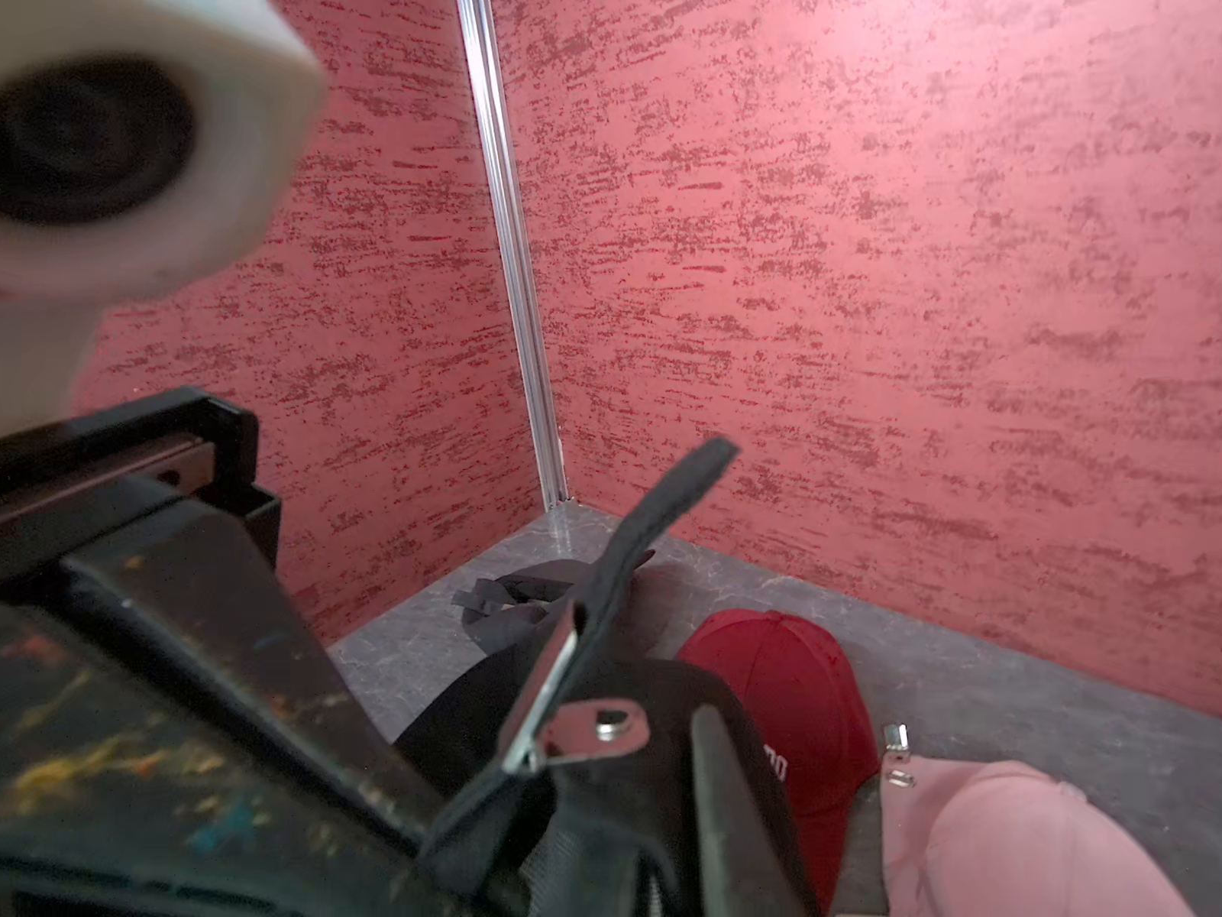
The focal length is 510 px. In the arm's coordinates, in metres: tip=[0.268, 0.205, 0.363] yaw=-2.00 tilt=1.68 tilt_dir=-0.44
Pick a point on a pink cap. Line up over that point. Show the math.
Pink cap: pixel (1042, 840)
Where the gripper would land: (675, 742)
Offset right in the image ≈ 0.213 m
Offset up in the image ≈ 0.161 m (as if seen from straight overhead; perspective puts the point's pixel below the landing spot)
Image right, in the arm's axes = (cos(yaw), sin(yaw)) = (cos(-2.00), sin(-2.00)) = (-0.416, -0.909)
Image up, in the arm's axes = (-sin(yaw), cos(yaw)) = (0.909, -0.416)
Move = offset right × image right + offset up × image up = 0.213 × (-0.416, -0.909) + 0.161 × (0.909, -0.416) = (0.058, -0.261) m
Target = tip + move = (0.268, 0.205) + (0.058, -0.261) = (0.326, -0.056) m
Length of the move = √(0.058² + (-0.261)²) = 0.267 m
Lined up before the move (within 0.02 m)? 0.267 ≥ 0.02, so no
